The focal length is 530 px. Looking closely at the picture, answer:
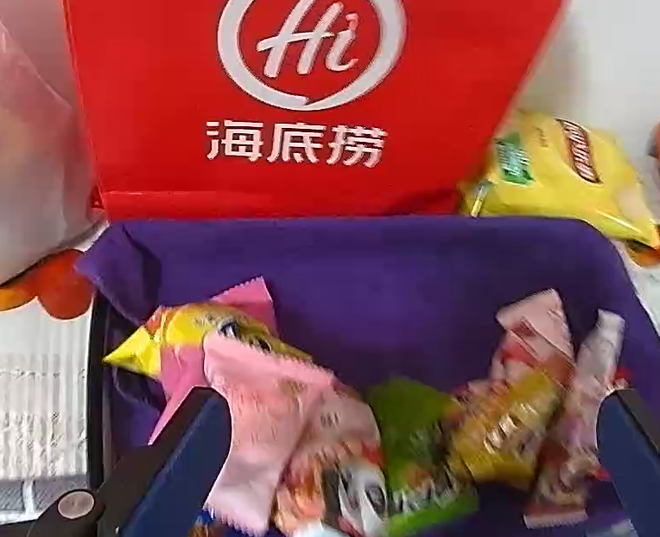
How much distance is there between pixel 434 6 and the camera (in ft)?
0.689

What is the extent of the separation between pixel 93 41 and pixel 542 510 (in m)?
0.323

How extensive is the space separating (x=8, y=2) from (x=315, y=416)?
0.310 m

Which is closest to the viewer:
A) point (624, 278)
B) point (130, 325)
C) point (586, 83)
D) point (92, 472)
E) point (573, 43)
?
point (92, 472)

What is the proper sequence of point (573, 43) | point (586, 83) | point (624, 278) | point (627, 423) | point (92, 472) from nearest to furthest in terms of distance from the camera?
point (627, 423) < point (92, 472) < point (624, 278) < point (573, 43) < point (586, 83)

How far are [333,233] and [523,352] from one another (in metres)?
0.131

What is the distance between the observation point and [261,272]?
31.9 cm

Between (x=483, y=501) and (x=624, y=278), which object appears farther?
(x=624, y=278)

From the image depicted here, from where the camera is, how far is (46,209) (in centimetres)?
28.4

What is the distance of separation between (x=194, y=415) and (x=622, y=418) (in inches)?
3.36

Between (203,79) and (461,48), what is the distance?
0.123 m

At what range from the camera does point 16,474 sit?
23.1cm

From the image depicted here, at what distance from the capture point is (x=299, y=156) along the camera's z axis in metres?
0.282

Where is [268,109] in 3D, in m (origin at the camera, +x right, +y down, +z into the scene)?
(-0.032, -0.078, 0.254)

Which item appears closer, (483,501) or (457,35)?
(457,35)

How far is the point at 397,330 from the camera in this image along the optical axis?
1.036 feet

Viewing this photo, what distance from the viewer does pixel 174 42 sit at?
0.705 ft

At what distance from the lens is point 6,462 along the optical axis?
235 mm

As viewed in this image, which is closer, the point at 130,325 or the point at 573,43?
the point at 130,325

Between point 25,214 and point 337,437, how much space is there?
0.696 ft

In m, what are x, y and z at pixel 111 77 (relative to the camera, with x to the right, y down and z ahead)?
(-0.105, -0.087, 0.224)

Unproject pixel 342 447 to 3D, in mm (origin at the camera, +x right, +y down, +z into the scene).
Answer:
(4, 75, 214)

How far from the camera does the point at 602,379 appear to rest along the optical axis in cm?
24.2
